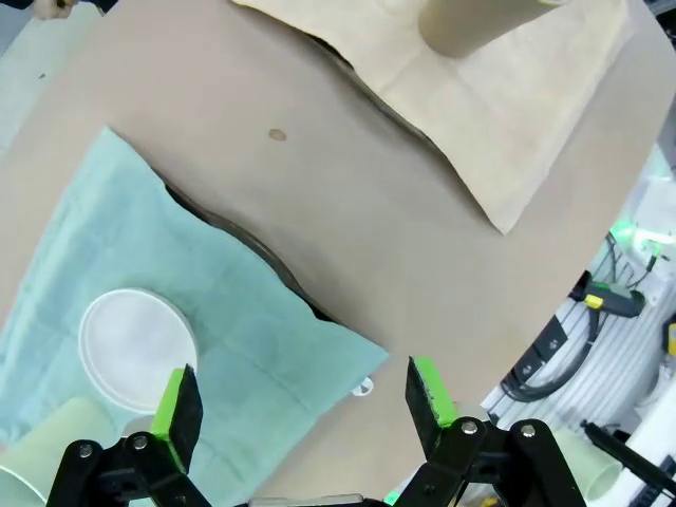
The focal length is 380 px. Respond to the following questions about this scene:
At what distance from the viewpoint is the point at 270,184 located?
1.119 feet

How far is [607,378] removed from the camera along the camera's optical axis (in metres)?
0.60

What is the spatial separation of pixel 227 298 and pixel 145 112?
195mm

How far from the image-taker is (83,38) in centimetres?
29.5

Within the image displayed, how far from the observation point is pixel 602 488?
46.7 cm

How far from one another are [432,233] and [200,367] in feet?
0.86

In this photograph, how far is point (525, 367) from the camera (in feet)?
1.81

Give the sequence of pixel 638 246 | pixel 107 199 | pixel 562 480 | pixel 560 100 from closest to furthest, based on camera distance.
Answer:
pixel 562 480 → pixel 107 199 → pixel 560 100 → pixel 638 246

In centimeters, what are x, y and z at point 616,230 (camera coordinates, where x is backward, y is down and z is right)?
(-54.7, -5.5, 51.0)

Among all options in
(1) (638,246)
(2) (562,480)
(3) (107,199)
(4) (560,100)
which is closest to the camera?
(2) (562,480)

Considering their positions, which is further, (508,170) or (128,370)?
(508,170)

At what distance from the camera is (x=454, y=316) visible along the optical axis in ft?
1.25

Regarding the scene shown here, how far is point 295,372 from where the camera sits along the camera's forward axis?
357 mm

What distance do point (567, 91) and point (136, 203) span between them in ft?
1.53

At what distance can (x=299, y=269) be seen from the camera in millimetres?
356

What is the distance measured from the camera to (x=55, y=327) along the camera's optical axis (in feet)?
1.07

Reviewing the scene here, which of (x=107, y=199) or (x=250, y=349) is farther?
(x=250, y=349)

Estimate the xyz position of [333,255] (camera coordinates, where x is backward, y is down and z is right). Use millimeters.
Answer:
(-357, -6, 3)

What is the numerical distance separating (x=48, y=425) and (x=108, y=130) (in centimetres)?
28.7

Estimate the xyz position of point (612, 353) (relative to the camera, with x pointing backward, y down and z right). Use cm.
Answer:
(-59.4, 17.9, 55.4)

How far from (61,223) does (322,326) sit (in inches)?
11.16

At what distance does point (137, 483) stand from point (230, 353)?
274mm

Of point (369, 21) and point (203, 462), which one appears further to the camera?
point (203, 462)
